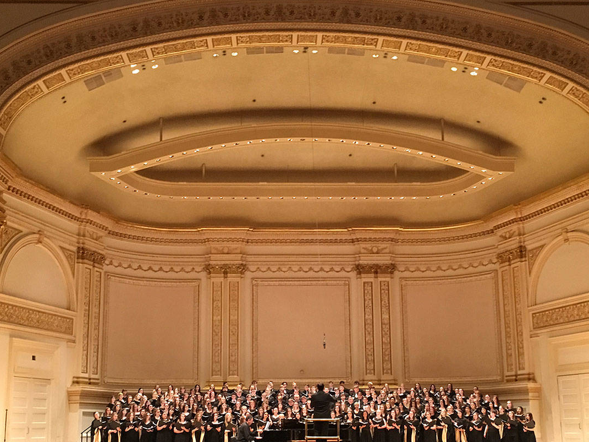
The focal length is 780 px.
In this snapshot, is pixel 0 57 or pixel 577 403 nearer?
pixel 0 57

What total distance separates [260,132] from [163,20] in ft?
10.9

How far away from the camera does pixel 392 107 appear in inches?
593

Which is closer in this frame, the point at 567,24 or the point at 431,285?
the point at 567,24

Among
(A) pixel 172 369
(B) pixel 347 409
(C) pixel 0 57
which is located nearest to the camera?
(C) pixel 0 57

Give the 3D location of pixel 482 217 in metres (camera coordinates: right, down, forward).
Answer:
(4.37, -0.08, 18.05)

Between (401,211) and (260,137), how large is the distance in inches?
222

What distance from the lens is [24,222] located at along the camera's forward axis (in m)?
14.7

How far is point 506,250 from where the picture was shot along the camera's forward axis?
1716cm

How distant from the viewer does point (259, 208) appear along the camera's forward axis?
18.7 m

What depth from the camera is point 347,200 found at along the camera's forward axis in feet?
60.6

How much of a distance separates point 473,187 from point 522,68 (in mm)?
4717

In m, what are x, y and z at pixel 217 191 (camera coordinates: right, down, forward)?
(-1.68, -0.65, 17.05)

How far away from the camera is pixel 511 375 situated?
16504 millimetres

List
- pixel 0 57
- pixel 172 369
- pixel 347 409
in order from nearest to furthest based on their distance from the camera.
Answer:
pixel 0 57
pixel 347 409
pixel 172 369

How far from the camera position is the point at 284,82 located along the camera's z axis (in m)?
14.1

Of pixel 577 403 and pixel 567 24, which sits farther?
pixel 577 403

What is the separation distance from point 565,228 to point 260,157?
6.64m

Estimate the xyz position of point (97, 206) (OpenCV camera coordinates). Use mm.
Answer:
(-4373, -316, 17336)

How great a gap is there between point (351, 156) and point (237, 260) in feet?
12.0

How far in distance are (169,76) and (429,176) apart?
682 cm

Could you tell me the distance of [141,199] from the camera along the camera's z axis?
18.1 meters

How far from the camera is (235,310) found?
18.1 m
